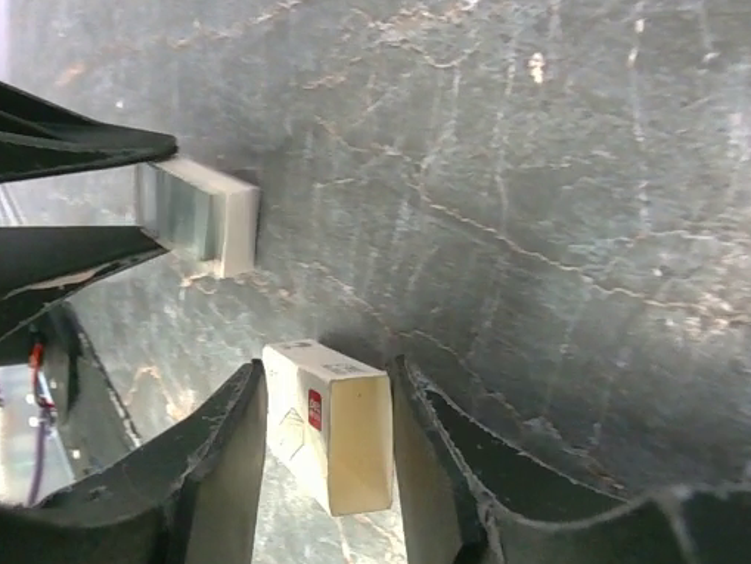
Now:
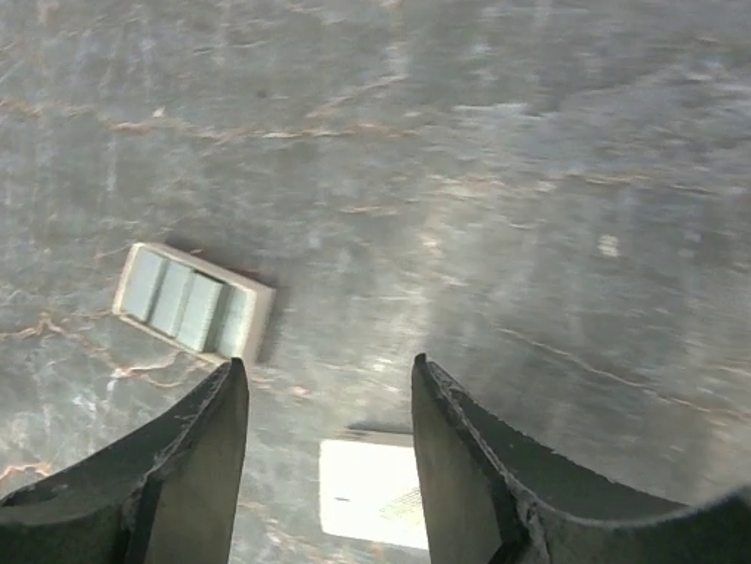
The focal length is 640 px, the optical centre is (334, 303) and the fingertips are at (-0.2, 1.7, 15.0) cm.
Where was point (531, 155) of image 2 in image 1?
out of view
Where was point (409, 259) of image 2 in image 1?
[355, 131]
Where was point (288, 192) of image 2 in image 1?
[271, 78]
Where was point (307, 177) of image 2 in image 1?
[283, 57]
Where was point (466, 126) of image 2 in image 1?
out of view
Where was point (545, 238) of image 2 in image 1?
[470, 75]
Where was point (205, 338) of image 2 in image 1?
[208, 246]
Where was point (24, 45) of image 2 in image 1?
out of view
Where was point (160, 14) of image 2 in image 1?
out of view
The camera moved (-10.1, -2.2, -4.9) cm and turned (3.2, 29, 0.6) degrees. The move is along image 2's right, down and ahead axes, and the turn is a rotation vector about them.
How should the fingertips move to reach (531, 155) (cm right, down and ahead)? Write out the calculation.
In image 1: out of view, so can't triangulate
Depth by eye: about 18.4 cm
Right of the camera = (x - centre x) * depth / focal length = (531 - 334) * 18.4 / 640 = 5.7 cm
Down from the camera = (y - centre y) * depth / focal length = (155 - 303) * 18.4 / 640 = -4.3 cm
Offset = (right, down, depth) - fingertips = (5.7, -4.3, 18.4) - (-0.2, 1.7, 15.0) = (5.9, -6.0, 3.4) cm
Between the fingers? no
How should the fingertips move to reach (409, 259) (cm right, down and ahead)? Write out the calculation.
In image 1: (355, 131)
Lens distortion: small
Corrected for the turn = (355, 131) rotated by (-3.2, -29, -0.6) degrees = (6, 153)
Shift in x = 6 - 409 = -403 px
Pixels from centre = 6 - 334 = -328 px
Depth = (focal length * move right - pixels from centre * move ahead) / shift = (640 * (-10.1) - (-328) * (-4.9)) / (-403) = (-6464 - 1607.2) / (-403) = -8071.2 / (-403) = 20.0 cm
Right of the camera = (x - centre x) * depth / focal length = (409 - 334) * 20.0 / 640 = 2.3 cm
Down from the camera = (y - centre y) * depth / focal length = (259 - 303) * 20.0 / 640 = -1.4 cm
Offset = (right, down, depth) - fingertips = (2.3, -1.4, 20.0) - (-0.2, 1.7, 15.0) = (2.5, -3.1, 5.0) cm
Between the fingers? no
